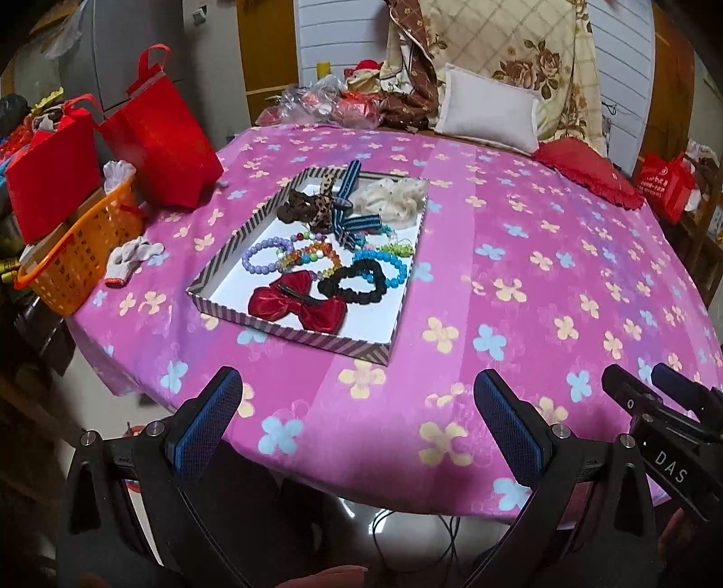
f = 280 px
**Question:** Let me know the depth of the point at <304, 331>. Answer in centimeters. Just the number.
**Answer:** 23.9

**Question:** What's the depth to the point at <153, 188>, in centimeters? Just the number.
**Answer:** 41.3

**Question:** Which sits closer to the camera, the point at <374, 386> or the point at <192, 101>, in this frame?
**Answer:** point at <374, 386>

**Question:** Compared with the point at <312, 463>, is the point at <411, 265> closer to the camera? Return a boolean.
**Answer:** false

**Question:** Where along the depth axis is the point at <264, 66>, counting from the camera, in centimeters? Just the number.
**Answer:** 100.7

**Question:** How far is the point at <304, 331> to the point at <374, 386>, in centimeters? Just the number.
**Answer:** 7.7

